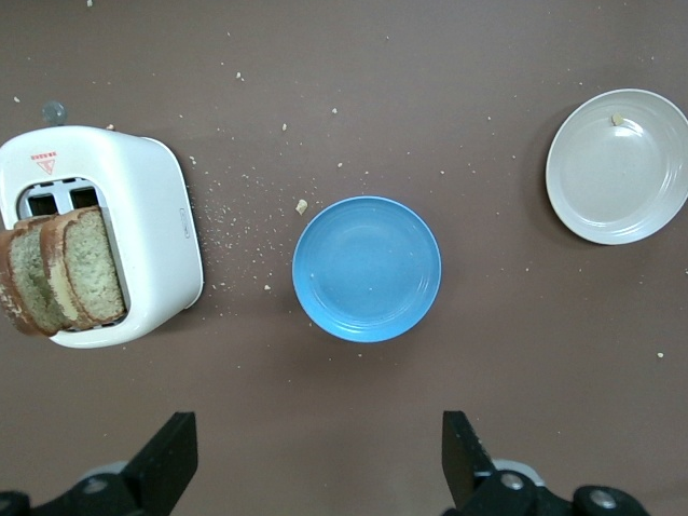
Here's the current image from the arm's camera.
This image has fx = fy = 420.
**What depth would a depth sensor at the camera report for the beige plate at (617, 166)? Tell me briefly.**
Depth: 55 centimeters.

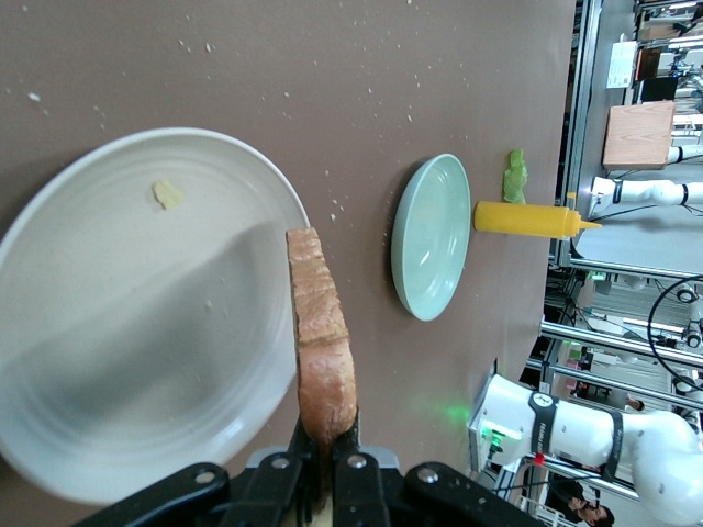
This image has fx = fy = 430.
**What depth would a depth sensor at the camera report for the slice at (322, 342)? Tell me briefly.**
Depth: 14 centimeters.

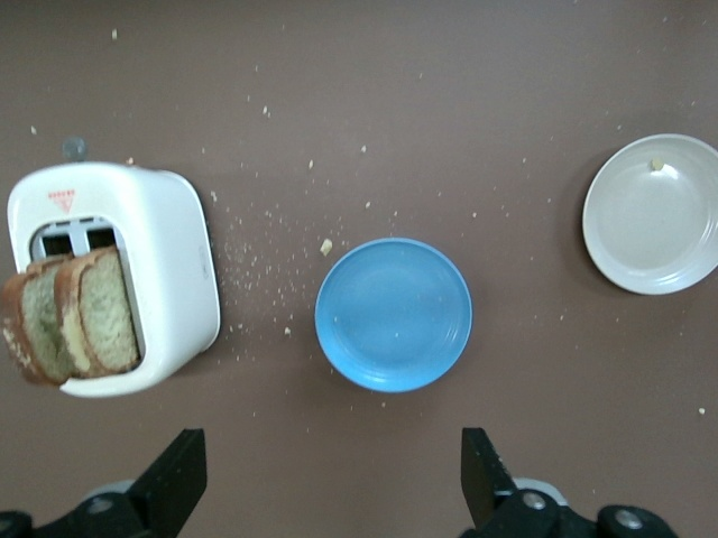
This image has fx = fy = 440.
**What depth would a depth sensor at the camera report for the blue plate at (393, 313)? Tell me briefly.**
Depth: 57 centimeters.

